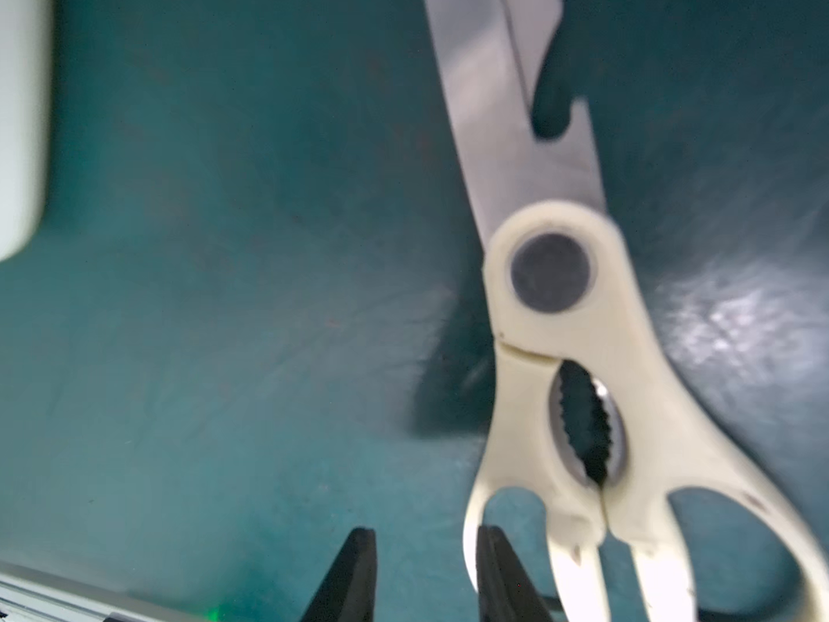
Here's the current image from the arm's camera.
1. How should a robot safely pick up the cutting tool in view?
By its handles, avoiding the blades.
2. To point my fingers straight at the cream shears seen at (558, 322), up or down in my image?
up
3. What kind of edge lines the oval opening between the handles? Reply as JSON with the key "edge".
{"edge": "serrated"}
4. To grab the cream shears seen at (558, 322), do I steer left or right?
right
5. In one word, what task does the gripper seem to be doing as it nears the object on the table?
Grasping
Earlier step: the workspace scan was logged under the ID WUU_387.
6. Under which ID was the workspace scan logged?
The workspace scan was logged under WUU_387.
